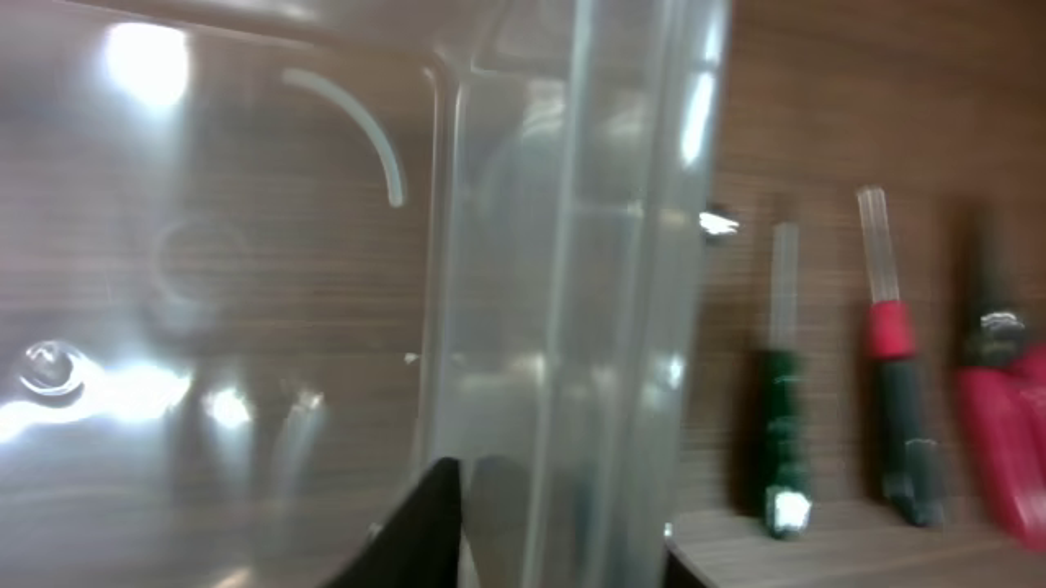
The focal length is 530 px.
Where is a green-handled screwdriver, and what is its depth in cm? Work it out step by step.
Pixel: (782, 484)
Endpoints: (773, 247), (788, 536)
Size in pixels = √((788 - 773)² + (536 - 247)²) = 289 px
True size ≈ 11.3 cm
Depth = focal length · true size / size in pixels = 530 · 11.3 / 289 = 20.7 cm
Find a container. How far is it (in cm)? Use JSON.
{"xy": [353, 198], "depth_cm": 16.7}
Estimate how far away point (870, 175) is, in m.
0.233
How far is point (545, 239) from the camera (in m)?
0.186
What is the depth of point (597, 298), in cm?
19.1
